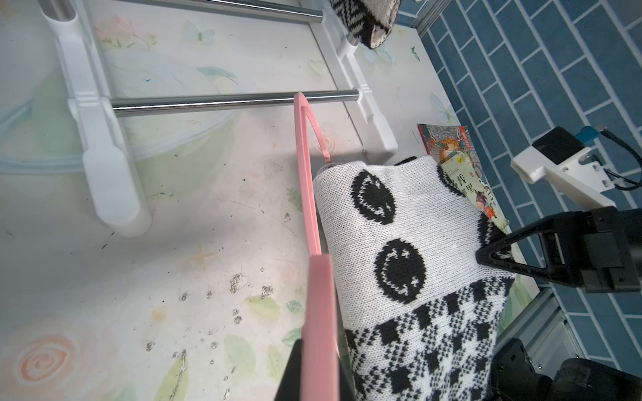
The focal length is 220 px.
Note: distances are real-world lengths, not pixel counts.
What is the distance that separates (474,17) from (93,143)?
79.1 centimetres

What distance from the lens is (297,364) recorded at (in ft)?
0.237

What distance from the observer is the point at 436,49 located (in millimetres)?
634

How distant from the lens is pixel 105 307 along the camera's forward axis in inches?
8.10

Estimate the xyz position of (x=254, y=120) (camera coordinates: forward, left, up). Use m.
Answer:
(0.326, 0.086, 0.127)

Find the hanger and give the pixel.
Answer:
(308,194)

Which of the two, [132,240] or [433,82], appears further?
[433,82]

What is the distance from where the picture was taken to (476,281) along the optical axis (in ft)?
0.884

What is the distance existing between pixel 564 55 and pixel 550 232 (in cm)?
46.2

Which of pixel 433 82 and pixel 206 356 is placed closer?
pixel 206 356

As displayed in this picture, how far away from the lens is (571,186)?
0.667 feet

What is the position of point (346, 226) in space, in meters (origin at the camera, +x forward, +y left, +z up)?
(0.248, -0.036, -0.013)

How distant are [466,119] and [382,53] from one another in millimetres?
295

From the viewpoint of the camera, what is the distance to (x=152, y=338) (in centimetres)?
21.4

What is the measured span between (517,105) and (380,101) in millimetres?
339

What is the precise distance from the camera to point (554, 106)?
47.0cm

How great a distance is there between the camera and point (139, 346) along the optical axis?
0.209 metres

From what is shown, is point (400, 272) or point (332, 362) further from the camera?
point (400, 272)

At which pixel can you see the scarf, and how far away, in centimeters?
(400, 223), 26.8 centimeters
